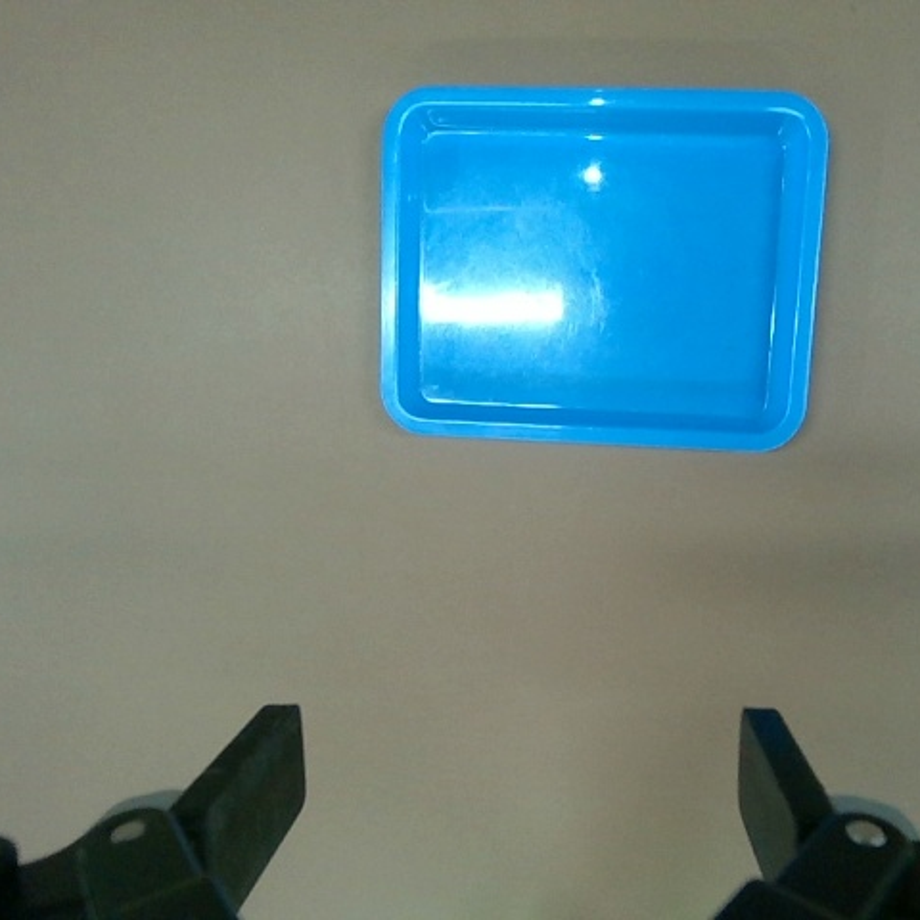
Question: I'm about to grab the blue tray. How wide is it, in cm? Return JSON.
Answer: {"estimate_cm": 32.9}

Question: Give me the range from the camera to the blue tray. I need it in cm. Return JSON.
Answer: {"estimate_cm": 58.8}

